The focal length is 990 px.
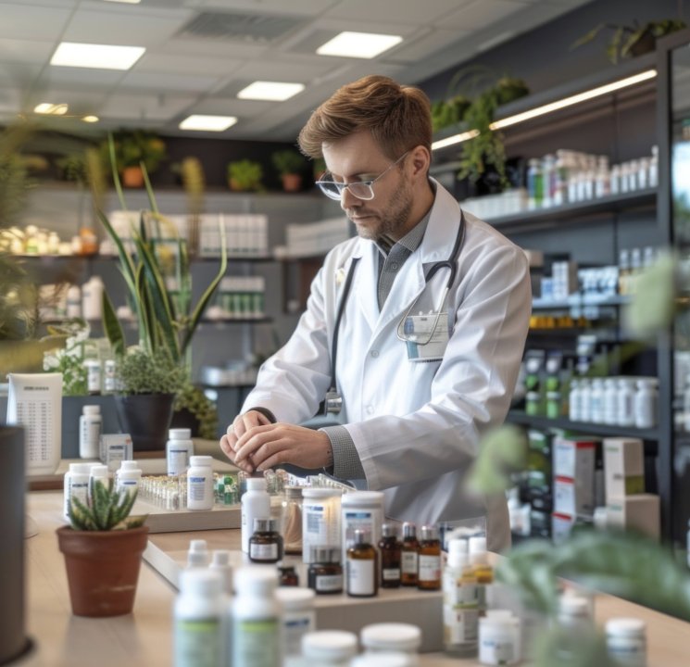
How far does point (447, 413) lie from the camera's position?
2139 millimetres

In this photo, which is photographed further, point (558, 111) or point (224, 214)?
point (224, 214)

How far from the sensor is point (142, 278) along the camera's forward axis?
3693mm

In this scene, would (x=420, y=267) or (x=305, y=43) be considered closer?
(x=420, y=267)

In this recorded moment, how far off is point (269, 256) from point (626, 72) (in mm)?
5276

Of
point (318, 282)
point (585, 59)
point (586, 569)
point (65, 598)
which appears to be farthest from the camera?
point (585, 59)

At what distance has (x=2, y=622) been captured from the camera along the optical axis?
3.63ft

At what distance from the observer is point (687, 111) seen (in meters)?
3.89

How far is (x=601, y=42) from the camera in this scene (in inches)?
220

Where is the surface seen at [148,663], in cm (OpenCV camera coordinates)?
(-23, 39, 115)

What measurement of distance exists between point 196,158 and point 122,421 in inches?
256

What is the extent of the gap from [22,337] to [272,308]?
7940 mm

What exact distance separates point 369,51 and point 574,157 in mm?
2183

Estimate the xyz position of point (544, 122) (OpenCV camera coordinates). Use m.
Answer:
(1.08, -1.14, 5.35)

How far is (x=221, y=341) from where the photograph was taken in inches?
368

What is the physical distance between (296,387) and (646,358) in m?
2.67

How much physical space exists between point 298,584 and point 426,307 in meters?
1.17

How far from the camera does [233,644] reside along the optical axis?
874 millimetres

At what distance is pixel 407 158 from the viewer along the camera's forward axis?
7.84 feet

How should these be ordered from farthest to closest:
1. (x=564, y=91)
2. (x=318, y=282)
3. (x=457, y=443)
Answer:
(x=564, y=91)
(x=318, y=282)
(x=457, y=443)

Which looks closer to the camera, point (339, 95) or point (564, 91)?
point (339, 95)

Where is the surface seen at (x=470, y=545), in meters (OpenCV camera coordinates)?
(0.17, 0.28, 1.31)

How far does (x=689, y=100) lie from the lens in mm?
3891
